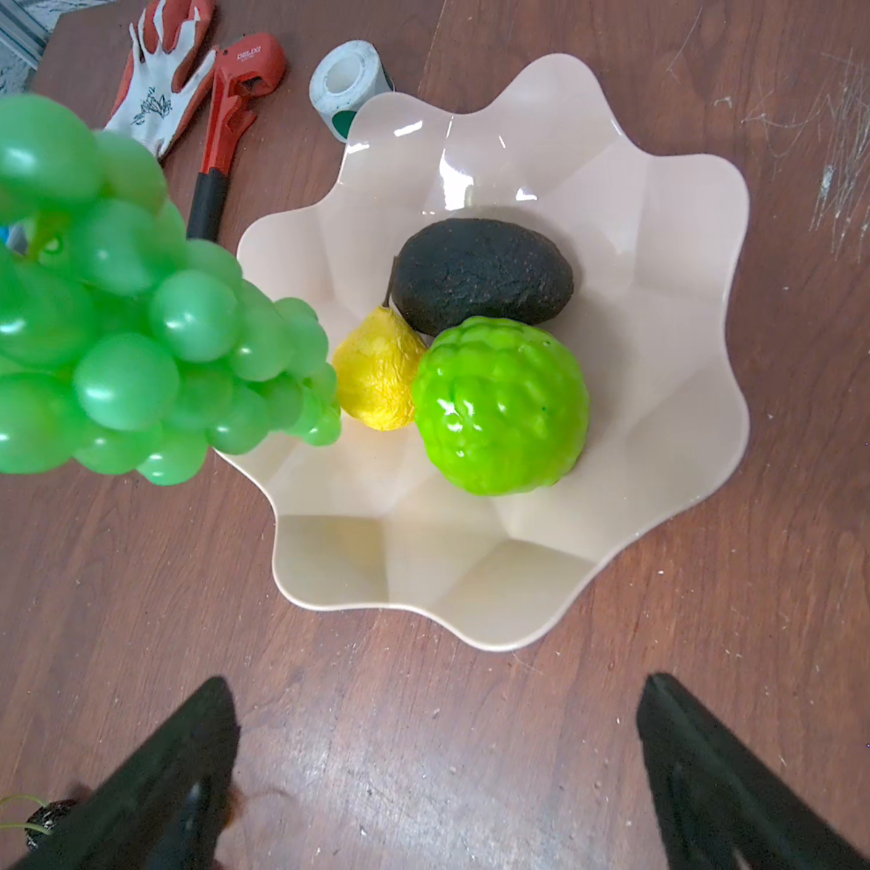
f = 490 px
### If paint floods the photo upward from the bottom, does the white tape roll stay clear of it longer than the yellow lemon?
yes

### Which side of the photo, top or bottom, should a crop start from so that the white tape roll disappears before the blackish avocado?
top

### First claim: the blackish avocado is closer to the camera than the white tape roll. Second claim: the white tape roll is closer to the camera than the blackish avocado. Which should be accepted, the first claim or the second claim?
the first claim

### If the picture were reflected across its vertical centre line, is the white tape roll then to the left or right of the bumpy green ball?
right

### If the white tape roll and the blackish avocado were towed in a line straight toward the camera, would the white tape roll be in front?
no

### Suppose the image is rotated so its right edge becomes the top edge. Would the white tape roll be above or below the bumpy green ball?
below

